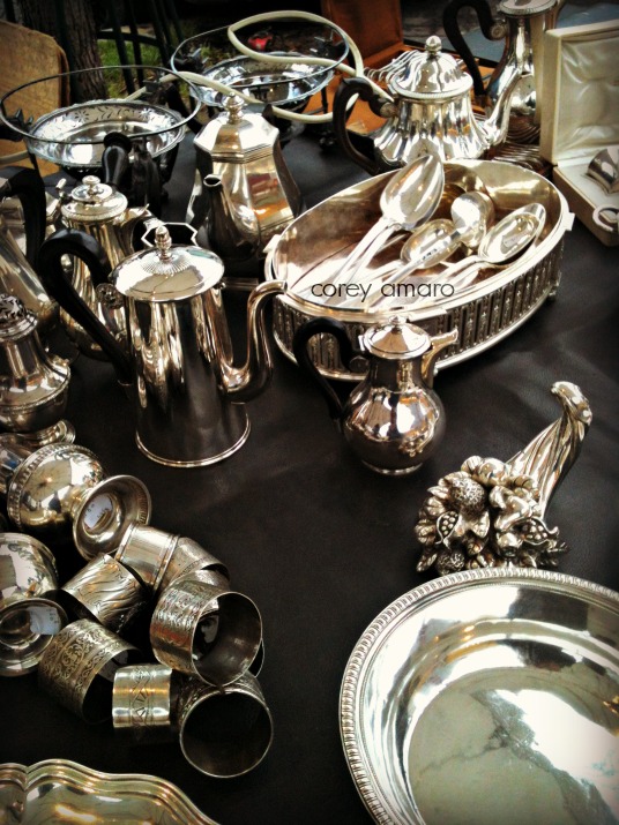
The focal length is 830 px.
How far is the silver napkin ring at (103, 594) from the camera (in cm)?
60.5
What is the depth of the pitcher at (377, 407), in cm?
69.3
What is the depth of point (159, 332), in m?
0.598
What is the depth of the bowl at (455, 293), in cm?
87.0
